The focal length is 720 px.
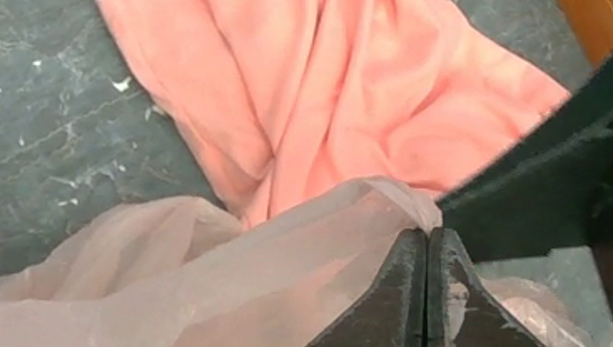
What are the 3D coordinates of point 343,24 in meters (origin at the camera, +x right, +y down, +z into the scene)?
(0.026, -0.100, 0.484)

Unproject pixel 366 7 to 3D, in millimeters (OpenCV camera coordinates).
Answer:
(42, -112, 486)

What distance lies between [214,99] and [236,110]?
0.048 feet

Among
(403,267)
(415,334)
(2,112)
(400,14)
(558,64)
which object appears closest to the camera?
(415,334)

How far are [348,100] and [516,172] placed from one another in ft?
0.90

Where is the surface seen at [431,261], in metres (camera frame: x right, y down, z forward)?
(0.022, 0.015, 0.126)

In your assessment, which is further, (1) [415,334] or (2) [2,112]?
(2) [2,112]

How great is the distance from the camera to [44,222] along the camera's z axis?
421mm

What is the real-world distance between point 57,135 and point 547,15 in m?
0.38

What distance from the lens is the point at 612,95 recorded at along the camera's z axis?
18.3 cm

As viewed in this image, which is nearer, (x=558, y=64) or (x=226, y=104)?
(x=226, y=104)

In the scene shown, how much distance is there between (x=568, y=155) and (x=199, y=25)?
12.65 inches

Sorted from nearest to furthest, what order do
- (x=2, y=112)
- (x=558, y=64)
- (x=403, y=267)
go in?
(x=403, y=267)
(x=2, y=112)
(x=558, y=64)

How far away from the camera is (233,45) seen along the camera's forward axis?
461mm

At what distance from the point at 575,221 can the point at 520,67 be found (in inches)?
13.30

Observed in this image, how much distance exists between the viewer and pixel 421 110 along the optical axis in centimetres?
48.4

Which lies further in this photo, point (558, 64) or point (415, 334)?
point (558, 64)

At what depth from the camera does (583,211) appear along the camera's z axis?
0.21 meters

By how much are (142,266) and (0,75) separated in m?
0.16

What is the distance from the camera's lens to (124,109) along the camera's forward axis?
450mm

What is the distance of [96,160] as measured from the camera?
438 mm

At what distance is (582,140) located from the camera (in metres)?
0.19

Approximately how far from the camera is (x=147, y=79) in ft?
1.49
